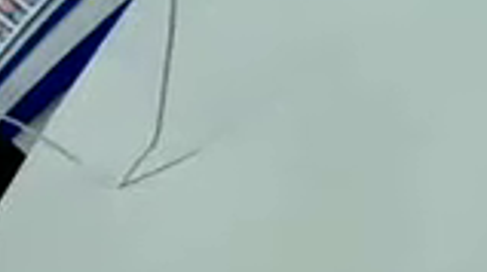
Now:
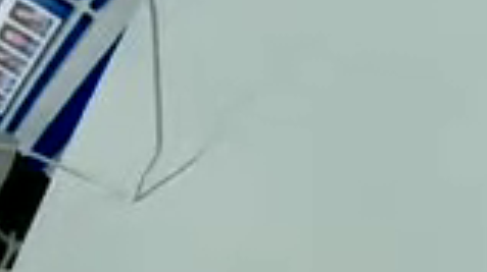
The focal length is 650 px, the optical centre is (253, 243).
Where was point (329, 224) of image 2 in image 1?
[323, 236]
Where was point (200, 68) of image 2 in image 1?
[201, 66]
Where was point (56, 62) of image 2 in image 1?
[41, 34]
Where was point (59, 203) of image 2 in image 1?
[39, 178]
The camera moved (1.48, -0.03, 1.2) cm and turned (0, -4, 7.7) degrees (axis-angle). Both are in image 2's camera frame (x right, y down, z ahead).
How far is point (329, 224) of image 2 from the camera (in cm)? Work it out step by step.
In image 1: (323, 236)
Lens distortion: small
Corrected for the turn = (323, 236) rotated by (0, 4, -7.7) degrees = (368, 223)
Disparity in x = 368 - 329 = 39 px
Pixels from centre = 368 - 253 = 115 px
Depth = (focal length × move right - pixels from centre × move ahead) / disparity = (650 × 1.48 - 115 × 1.2) / 39 = (962 - 138) / 39 = 824 / 39 = 21.1 cm
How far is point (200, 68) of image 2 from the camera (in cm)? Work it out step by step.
In image 1: (201, 66)
Lens distortion: too large to triangulate
Estimated depth ≈ 44.5 cm
